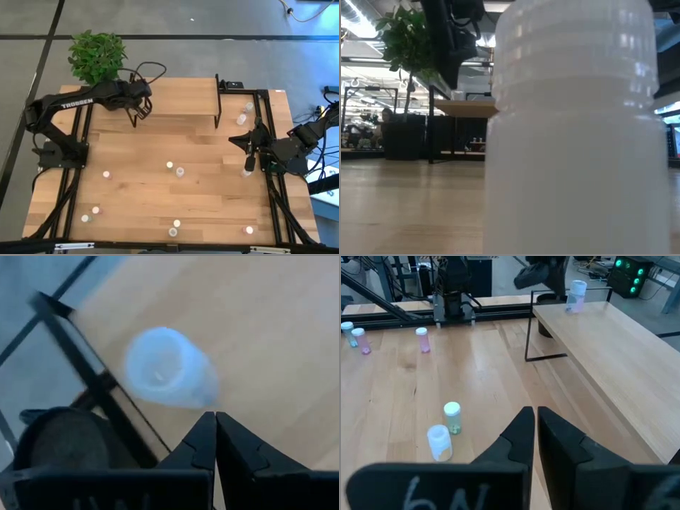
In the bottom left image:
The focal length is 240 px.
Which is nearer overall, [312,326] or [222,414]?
[222,414]

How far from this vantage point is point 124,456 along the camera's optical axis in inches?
9.71

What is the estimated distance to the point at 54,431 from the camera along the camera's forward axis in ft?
0.89

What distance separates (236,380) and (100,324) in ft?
0.37

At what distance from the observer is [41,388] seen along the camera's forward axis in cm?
154.3

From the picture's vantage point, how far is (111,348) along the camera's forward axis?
18.2 centimetres

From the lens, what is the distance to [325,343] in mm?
127

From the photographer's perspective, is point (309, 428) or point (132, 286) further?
point (132, 286)

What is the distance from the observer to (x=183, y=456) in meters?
0.07

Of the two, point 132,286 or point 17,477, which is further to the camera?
point 17,477

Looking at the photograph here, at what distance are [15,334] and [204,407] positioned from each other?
196.1cm

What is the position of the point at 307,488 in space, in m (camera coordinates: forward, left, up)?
(0.033, -0.021, -0.016)

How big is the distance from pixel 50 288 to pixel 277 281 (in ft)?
6.13

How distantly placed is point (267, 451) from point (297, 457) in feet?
0.24

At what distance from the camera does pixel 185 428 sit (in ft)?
0.50

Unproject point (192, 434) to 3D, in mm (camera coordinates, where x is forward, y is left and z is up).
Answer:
(82, -8, -18)

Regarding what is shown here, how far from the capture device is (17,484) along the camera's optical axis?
25.9 centimetres

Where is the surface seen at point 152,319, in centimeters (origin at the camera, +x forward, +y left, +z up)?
(17.2, 1.2, 4.5)

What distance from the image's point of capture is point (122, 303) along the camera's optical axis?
0.603 feet

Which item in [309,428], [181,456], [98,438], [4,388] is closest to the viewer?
[181,456]

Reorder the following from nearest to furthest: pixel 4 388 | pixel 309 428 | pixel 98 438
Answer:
1. pixel 309 428
2. pixel 98 438
3. pixel 4 388

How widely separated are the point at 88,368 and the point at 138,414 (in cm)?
4.5

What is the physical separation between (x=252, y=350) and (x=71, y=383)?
1.46 m
